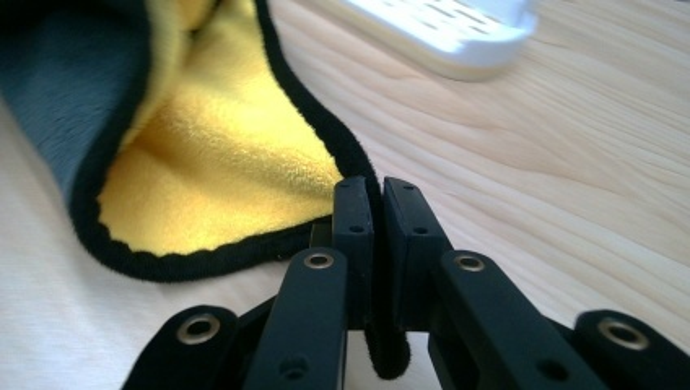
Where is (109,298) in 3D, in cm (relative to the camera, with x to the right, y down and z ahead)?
(-7.8, 3.5, 11.7)

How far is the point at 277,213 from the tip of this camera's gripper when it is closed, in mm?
34

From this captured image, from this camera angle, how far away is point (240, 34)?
18.0cm

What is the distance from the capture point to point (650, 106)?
0.640 feet

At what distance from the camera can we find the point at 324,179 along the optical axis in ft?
0.419

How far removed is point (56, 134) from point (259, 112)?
2.92 inches

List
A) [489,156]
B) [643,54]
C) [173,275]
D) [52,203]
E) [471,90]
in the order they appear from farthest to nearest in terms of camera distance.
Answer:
1. [643,54]
2. [471,90]
3. [489,156]
4. [52,203]
5. [173,275]

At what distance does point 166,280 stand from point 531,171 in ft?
0.505

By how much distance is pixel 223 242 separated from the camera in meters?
0.112

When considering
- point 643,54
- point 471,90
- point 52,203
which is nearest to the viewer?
point 52,203

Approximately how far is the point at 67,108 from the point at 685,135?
0.944ft

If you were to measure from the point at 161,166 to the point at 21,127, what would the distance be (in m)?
0.064

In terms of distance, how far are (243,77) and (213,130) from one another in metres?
0.040

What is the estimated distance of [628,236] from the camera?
0.480 ft

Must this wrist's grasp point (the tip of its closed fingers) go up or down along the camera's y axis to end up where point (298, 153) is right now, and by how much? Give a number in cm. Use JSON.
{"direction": "up", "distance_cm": 2.2}

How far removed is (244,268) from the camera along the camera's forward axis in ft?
0.359

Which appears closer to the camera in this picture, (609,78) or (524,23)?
(524,23)

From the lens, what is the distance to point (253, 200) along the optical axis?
126mm

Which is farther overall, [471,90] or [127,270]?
[471,90]

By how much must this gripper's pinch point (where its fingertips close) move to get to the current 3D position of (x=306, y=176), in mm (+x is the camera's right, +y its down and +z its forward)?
(-22, -13, 16)

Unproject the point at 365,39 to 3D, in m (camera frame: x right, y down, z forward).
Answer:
(0.012, -0.091, 0.208)

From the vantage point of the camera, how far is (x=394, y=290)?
0.081 m

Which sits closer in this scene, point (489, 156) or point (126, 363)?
point (126, 363)

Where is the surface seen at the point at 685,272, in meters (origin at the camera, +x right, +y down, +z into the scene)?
(0.135, 0.031, 0.139)

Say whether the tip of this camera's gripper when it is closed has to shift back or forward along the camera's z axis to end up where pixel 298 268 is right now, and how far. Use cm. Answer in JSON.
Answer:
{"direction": "back", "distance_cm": 4.4}

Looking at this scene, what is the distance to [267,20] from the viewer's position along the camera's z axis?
0.192 m

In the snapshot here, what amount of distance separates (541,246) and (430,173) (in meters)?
0.053
